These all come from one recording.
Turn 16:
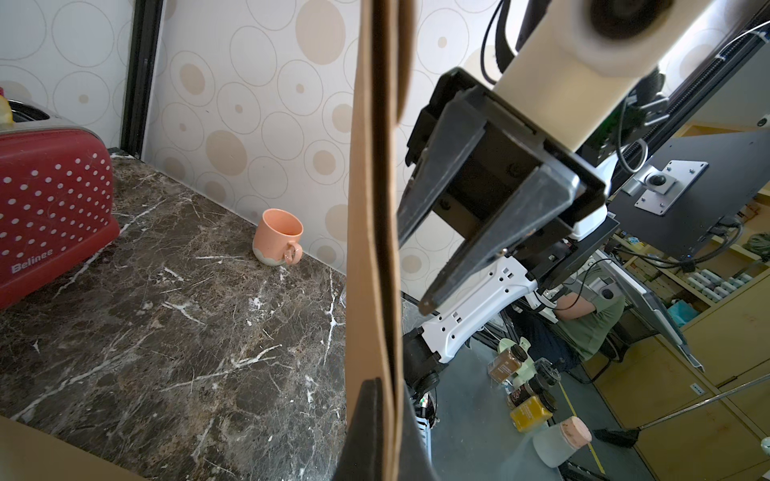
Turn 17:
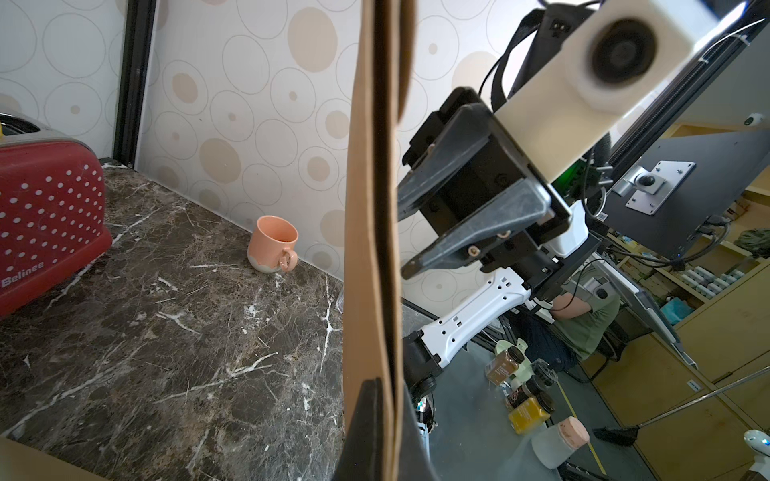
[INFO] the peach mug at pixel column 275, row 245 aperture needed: 4.1 inches.
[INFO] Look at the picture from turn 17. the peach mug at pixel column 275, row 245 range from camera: 22.0 inches.
